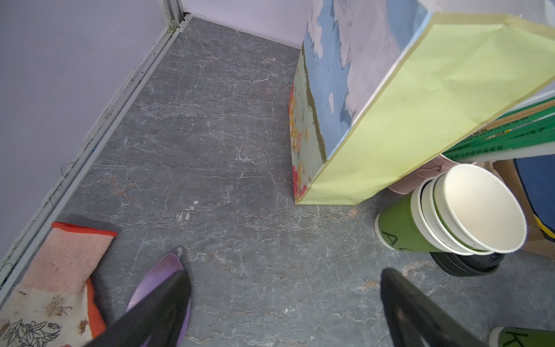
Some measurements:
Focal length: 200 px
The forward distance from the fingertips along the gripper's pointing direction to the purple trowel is 10.9cm.
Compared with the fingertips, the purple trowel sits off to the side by 13.9cm to the left.
